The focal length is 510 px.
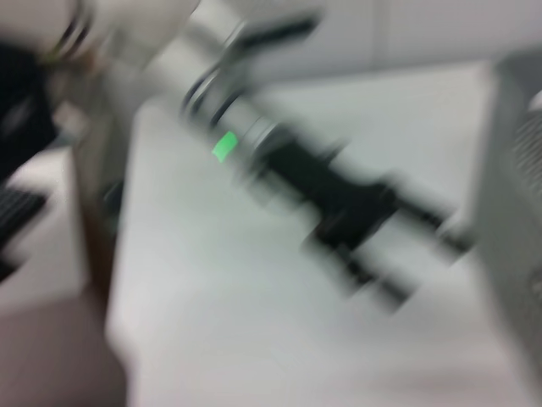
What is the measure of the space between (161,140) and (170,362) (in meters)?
0.306

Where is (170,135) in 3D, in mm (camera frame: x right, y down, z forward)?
(-132, -88, 648)

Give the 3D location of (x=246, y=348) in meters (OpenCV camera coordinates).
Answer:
(-0.024, 0.120, 0.431)

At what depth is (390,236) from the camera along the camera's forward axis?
0.503 meters

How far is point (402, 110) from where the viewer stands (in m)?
0.651

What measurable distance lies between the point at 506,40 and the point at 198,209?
0.543 metres

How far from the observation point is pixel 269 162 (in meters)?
0.390

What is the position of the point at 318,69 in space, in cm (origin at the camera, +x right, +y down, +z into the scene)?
(6.2, -19.5, 73.8)

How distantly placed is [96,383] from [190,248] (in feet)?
1.913

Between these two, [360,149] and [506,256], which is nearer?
[506,256]

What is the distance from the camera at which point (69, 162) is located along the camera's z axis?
0.976 metres

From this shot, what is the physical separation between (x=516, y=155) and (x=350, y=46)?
435mm

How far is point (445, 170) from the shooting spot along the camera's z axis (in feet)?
1.856

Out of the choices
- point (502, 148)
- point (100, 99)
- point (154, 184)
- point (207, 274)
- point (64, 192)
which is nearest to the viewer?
point (502, 148)

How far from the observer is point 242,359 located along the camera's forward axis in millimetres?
425

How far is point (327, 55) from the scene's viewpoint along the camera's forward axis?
30.51 inches

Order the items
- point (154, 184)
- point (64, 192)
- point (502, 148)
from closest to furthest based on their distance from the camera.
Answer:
1. point (502, 148)
2. point (154, 184)
3. point (64, 192)

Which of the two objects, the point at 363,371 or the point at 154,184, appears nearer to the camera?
the point at 363,371

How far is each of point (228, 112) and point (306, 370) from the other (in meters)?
0.214

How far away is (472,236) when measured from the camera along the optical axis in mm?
497

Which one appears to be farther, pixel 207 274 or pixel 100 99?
pixel 100 99

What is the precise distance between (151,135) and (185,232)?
0.596ft

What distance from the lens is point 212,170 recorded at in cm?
59.5
